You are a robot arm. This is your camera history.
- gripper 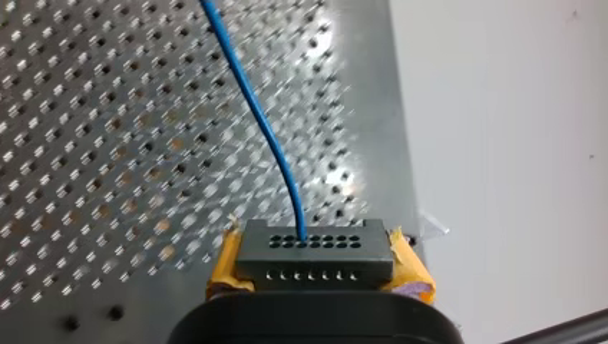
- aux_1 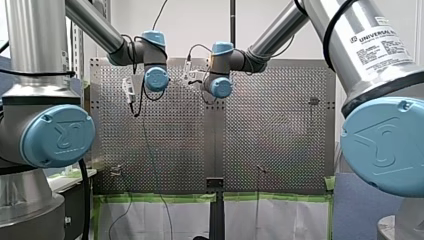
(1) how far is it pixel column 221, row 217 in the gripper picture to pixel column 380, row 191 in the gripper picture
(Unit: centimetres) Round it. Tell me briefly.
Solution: Somewhere around 14 cm.
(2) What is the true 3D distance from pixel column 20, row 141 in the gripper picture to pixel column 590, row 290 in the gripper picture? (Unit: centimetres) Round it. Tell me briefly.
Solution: Close to 55 cm.
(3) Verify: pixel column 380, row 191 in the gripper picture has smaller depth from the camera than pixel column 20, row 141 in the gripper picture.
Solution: no
